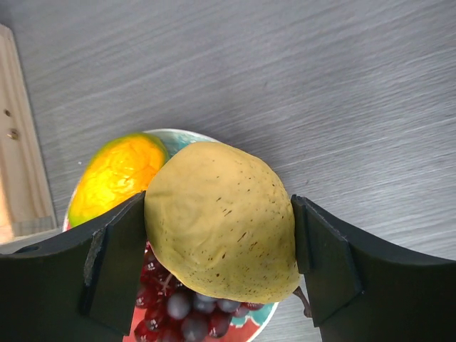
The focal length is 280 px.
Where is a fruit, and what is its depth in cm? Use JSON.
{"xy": [221, 227], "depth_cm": 11.2}
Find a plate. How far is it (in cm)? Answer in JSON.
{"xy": [244, 329], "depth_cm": 23.8}
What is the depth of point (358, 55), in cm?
24.2
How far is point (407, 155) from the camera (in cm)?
23.5
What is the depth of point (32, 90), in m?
0.311
